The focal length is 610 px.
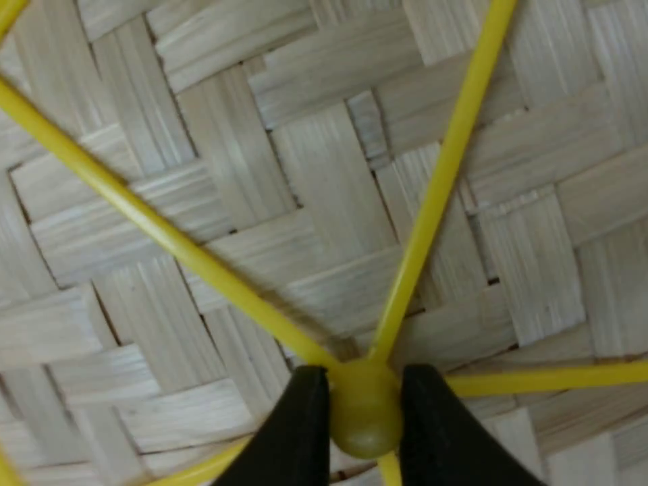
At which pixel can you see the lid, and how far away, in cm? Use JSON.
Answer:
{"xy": [316, 202], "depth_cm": 12.0}

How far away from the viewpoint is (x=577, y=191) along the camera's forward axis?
0.117m

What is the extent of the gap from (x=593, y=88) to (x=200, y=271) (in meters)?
0.082

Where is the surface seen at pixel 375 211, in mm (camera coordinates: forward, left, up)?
(120, -10, 6)

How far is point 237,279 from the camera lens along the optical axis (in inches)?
4.94

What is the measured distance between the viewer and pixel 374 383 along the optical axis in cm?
11.5

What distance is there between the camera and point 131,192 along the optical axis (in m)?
0.123

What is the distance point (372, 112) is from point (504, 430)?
7.5cm

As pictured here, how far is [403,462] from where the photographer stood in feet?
0.362

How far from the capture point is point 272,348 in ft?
0.424

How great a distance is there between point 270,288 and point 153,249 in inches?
0.98

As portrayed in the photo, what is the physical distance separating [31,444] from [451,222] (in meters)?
0.108

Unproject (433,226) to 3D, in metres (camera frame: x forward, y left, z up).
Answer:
(0.119, -0.021, 0.003)

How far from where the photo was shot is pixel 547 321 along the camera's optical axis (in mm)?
126

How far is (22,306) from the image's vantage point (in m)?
0.131
